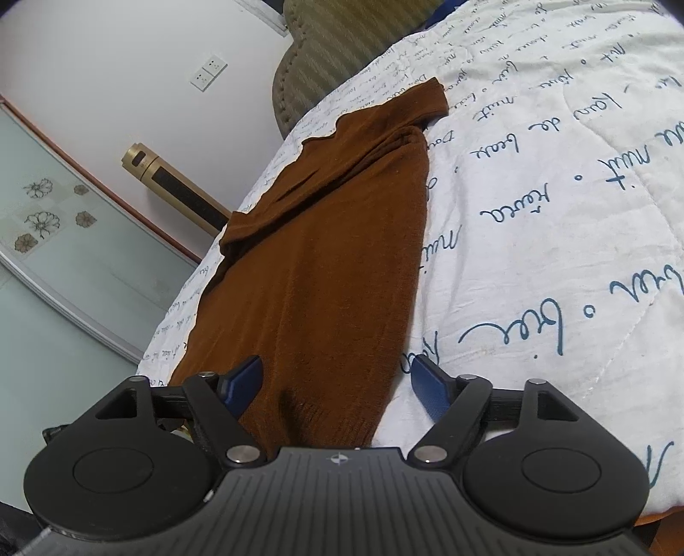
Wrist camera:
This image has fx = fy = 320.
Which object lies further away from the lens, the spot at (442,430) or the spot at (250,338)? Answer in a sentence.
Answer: It's the spot at (250,338).
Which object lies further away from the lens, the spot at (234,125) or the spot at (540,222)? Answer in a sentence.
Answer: It's the spot at (234,125).
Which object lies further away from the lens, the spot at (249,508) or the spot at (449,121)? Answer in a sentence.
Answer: It's the spot at (449,121).
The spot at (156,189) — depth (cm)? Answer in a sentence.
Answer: It's about 109.9 cm away.
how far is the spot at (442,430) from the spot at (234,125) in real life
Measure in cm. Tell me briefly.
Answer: Close to 152.5 cm.
